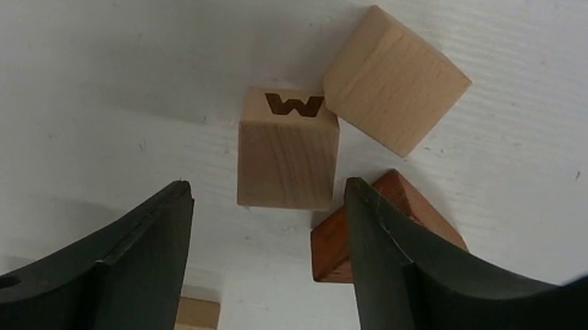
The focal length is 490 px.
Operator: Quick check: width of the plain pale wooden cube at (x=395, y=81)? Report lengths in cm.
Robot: roughly 3.8 cm
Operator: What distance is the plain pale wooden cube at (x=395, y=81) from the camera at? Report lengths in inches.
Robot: roughly 5.3 in
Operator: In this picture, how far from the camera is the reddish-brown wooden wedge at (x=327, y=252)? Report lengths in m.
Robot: roughly 0.172 m
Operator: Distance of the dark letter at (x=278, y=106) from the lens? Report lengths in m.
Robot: roughly 0.154 m
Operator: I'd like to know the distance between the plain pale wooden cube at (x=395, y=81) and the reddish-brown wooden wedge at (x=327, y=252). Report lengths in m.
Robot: roughly 0.070 m
